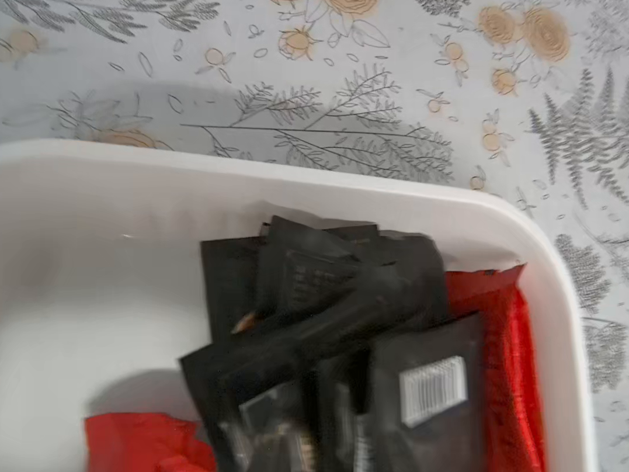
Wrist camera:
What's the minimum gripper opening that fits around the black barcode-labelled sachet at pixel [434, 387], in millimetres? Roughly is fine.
18 mm
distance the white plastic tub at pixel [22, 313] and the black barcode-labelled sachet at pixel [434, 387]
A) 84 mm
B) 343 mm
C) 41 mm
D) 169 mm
D) 169 mm
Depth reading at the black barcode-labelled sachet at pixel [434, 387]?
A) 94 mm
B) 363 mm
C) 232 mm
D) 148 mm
D) 148 mm
